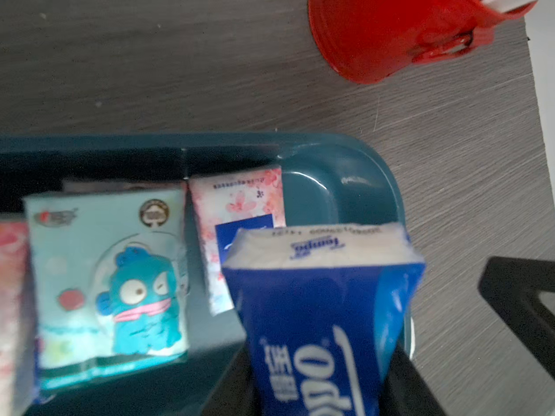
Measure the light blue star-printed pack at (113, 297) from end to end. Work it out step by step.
Real size ~ 7.0 cm
Edges: (104, 192), (121, 373)
Apparent size = sqrt((121 - 104)**2 + (373 - 192)**2) = 182 px
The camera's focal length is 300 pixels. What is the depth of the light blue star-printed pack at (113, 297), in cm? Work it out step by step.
Distance from the camera = focal length * real size / apparent size = 300 * 7.0 / 182 = 11.5 cm
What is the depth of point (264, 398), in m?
0.074
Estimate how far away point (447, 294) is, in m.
0.294
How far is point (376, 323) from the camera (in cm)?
6.8
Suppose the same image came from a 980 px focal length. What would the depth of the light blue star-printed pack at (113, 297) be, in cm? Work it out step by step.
Distance from the camera = focal length * real size / apparent size = 980 * 7.0 / 182 = 37.7 cm
